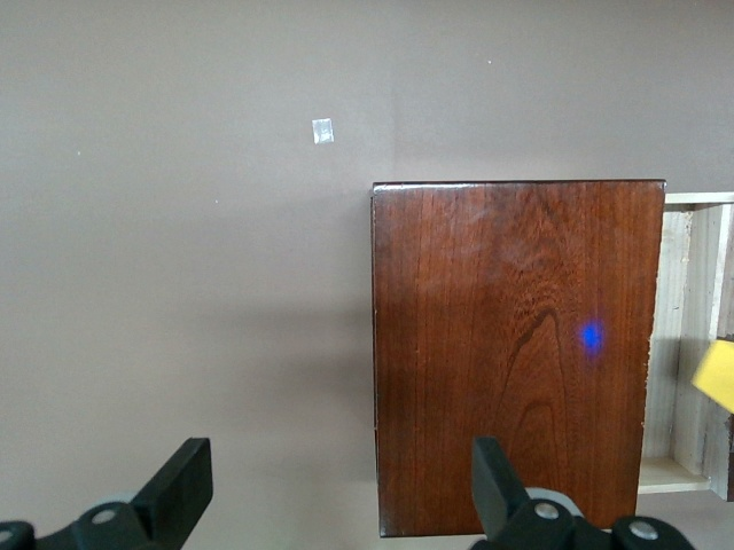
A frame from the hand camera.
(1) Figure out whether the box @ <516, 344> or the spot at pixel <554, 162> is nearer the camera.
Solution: box @ <516, 344>
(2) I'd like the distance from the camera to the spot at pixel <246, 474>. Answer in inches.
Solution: 25.3
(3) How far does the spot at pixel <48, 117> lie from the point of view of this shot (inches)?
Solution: 21.8
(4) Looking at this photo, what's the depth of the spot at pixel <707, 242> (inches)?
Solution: 18.3
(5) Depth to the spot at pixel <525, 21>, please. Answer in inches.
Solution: 21.7
